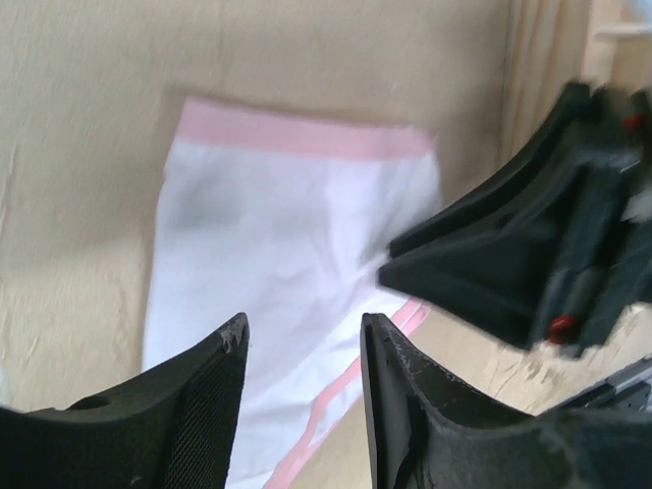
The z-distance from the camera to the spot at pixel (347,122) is 21.9 cm.
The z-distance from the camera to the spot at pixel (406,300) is 27.5 cm.
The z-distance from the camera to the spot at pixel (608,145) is 13.4 cm.
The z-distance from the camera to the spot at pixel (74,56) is 15.6 cm.
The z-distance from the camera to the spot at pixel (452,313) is 21.0 cm.
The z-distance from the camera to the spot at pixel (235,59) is 18.3 cm.
